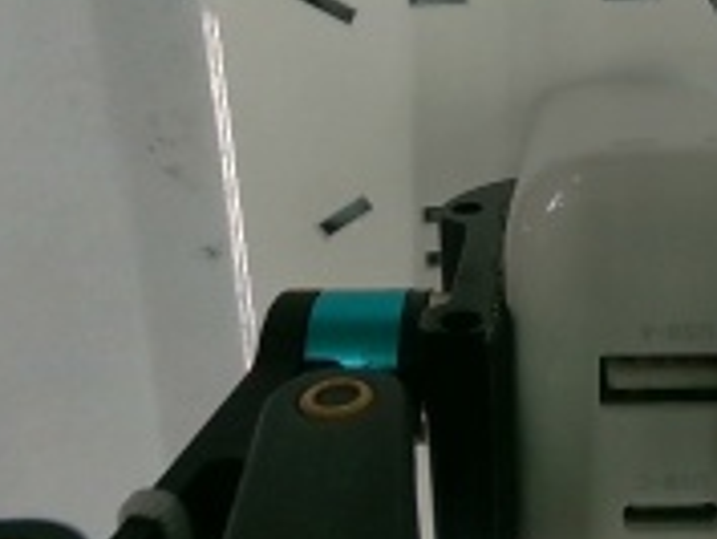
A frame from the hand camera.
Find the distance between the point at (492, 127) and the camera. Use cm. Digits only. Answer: 11.7
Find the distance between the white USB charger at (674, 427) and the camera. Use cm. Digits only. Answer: 7.8
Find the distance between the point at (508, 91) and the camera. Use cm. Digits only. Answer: 11.6
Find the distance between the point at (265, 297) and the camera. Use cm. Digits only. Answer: 12.9
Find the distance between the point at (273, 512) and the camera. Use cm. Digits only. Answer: 6.2
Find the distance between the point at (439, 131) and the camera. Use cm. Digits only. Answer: 11.9
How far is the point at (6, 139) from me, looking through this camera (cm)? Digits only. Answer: 15.7
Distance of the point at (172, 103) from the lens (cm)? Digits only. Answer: 15.1
